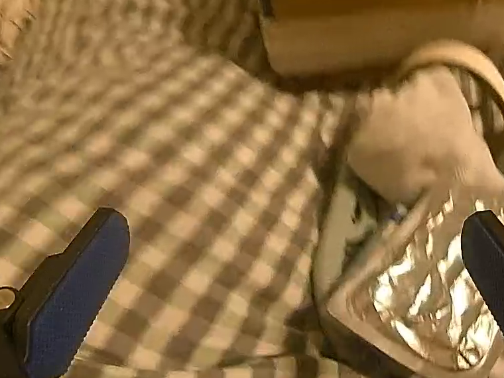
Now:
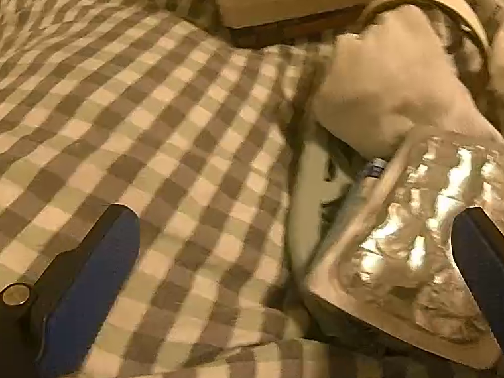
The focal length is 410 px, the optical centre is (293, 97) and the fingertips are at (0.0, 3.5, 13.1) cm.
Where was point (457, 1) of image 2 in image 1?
[485, 64]
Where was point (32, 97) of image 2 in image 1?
[93, 124]
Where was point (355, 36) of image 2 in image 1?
[389, 92]
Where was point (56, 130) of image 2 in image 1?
[118, 159]
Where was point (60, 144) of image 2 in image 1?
[122, 171]
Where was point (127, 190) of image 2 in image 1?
[179, 216]
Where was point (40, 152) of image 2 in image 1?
[103, 176]
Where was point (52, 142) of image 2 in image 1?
[114, 168]
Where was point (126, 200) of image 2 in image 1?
[178, 225]
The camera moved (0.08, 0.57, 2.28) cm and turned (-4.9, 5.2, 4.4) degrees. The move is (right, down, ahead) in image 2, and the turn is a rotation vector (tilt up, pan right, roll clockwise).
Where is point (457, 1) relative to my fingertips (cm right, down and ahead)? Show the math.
Match in image 1: (485, 64)
Lens distortion: too large to triangulate
Depth ≈ 21.1 cm
Right of the camera ≈ 9.1 cm
Down from the camera ≈ -5.4 cm
Offset = (right, down, depth) − fingertips = (9.1, -5.4, 21.1) − (0.0, 3.5, 13.1) = (9.1, -8.9, 8.0) cm
Is that point where the fingertips would close? no
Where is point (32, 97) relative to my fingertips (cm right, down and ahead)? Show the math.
Match in image 1: (93, 124)
Lens distortion: too large to triangulate
Depth ≈ 14.6 cm
Right of the camera ≈ -10.9 cm
Down from the camera ≈ 0.0 cm
Offset = (right, down, depth) − fingertips = (-10.9, 0.0, 14.6) − (0.0, 3.5, 13.1) = (-10.9, -3.5, 1.5) cm
Is that point where the fingertips would close? no
